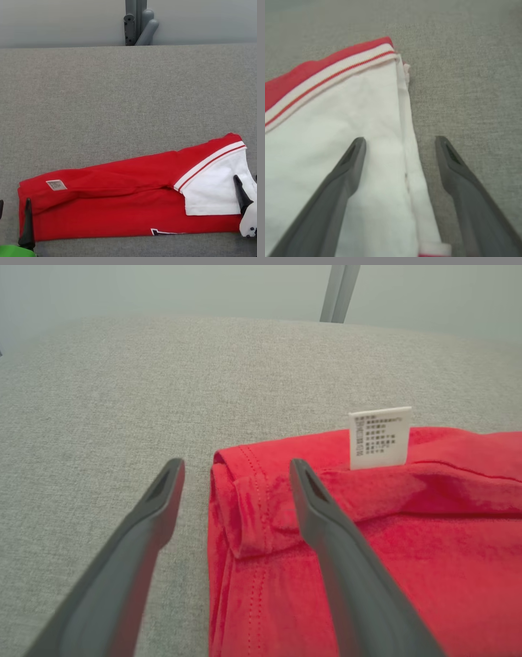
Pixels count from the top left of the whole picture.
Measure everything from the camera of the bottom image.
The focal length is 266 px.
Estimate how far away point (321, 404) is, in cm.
23.1
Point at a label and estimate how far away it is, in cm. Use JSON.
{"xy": [379, 437], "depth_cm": 12.3}
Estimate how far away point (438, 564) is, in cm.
13.7
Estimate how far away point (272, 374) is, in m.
0.263
